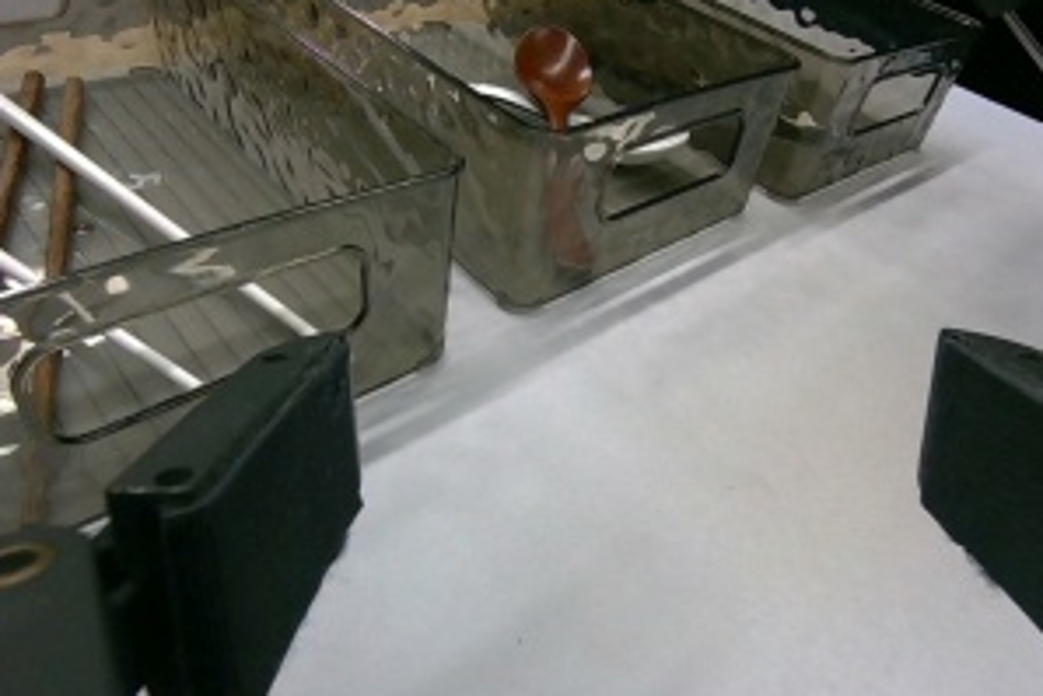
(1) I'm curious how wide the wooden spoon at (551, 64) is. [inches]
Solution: That'd be about 1.4 in.
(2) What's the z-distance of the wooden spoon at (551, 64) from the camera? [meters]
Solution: It's roughly 0.383 m from the lens.
